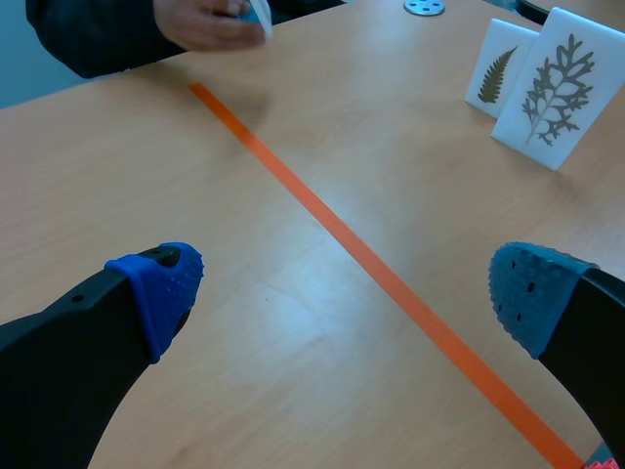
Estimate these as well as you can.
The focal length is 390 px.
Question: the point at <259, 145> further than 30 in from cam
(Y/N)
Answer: N.

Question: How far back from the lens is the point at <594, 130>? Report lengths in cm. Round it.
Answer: 48 cm, roughly.

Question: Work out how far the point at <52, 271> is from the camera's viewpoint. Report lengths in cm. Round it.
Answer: The depth is 35 cm.

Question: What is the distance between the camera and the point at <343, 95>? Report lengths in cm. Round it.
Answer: Looks like 51 cm.

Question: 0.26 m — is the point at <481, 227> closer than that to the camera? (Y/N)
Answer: N.

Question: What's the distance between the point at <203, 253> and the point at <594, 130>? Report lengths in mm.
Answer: It comes to 493 mm.

